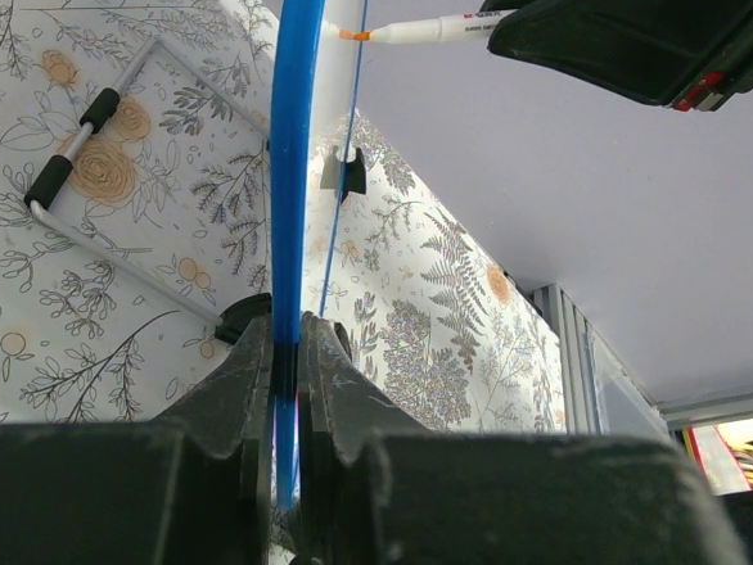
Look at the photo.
If the hand keeps moving straight where it points, how far until the fingertips are level with the marker at 469,26?
13.2 cm
What's the lateral misalignment of the marker at 469,26 relative to the jaws?
6.9 cm to the right
